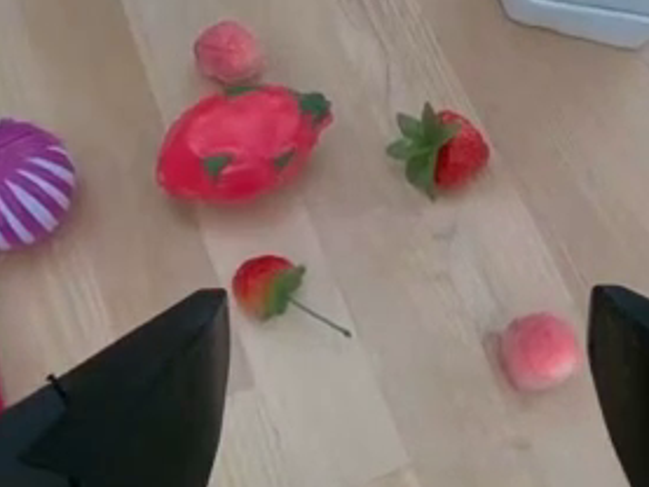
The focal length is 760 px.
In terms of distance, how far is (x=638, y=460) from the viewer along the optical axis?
3.62 inches

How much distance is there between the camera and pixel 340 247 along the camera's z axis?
13.13 inches

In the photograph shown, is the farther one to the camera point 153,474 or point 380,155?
point 380,155

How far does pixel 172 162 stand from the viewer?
0.31 metres

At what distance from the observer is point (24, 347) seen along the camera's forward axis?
312mm

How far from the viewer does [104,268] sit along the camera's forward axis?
0.33 meters

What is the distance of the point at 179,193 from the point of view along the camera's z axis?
31.3cm

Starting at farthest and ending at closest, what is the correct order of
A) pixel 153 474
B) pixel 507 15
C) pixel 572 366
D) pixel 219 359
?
1. pixel 507 15
2. pixel 572 366
3. pixel 219 359
4. pixel 153 474

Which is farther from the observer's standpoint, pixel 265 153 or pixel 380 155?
pixel 380 155

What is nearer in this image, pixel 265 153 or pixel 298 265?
pixel 265 153

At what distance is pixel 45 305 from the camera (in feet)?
1.04

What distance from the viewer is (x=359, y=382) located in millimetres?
315

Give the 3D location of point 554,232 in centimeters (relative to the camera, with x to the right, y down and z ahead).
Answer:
(10.4, -0.5, 34.2)

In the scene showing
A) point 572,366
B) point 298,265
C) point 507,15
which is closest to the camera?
point 572,366

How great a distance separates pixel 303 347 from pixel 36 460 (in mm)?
258

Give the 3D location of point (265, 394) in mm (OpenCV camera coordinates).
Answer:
(-24, 60, 311)

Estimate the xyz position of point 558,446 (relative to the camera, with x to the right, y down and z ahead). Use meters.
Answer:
(0.095, 0.081, 0.311)

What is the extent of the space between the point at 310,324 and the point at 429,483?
79 mm

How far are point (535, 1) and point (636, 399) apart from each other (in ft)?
1.00

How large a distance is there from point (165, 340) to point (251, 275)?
0.23 m

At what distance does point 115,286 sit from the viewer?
0.32 meters

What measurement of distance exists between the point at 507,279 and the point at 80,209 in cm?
18.9

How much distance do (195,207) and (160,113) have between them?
51 millimetres
